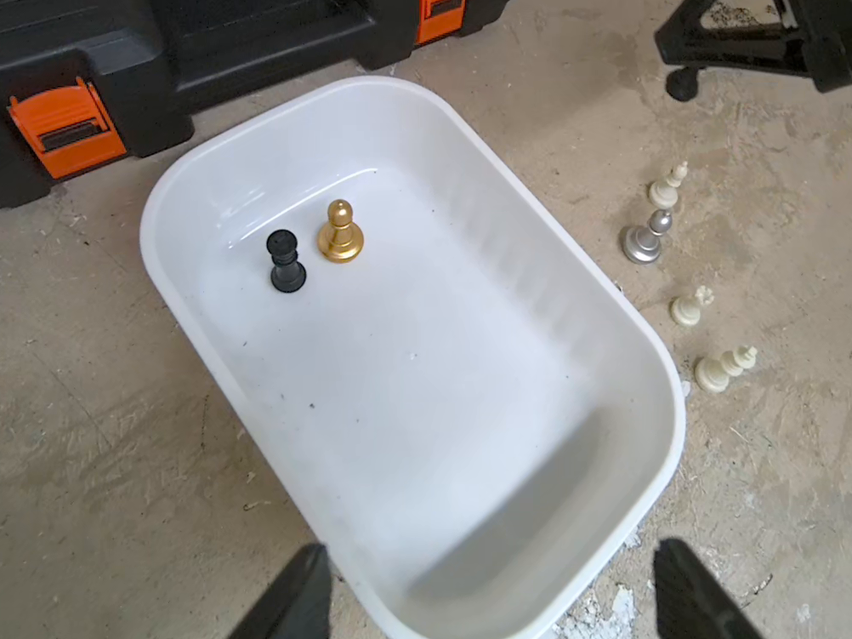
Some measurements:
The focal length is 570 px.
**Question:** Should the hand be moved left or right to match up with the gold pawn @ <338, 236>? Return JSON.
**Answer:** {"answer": "left"}

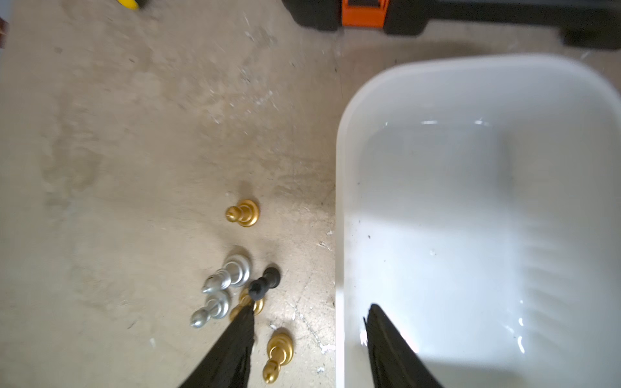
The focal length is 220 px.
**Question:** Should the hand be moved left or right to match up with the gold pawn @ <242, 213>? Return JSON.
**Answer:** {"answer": "left"}

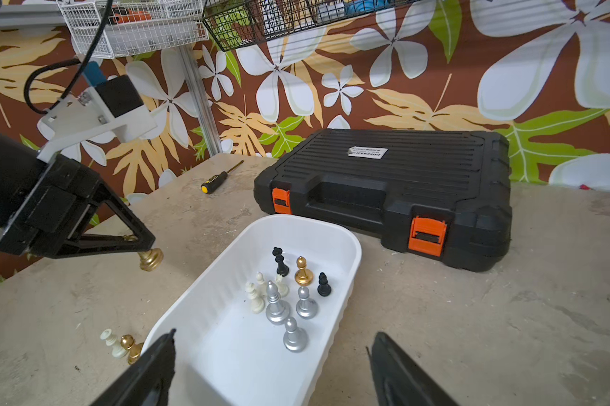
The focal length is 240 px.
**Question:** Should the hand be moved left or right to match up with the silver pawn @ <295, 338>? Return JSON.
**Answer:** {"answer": "right"}

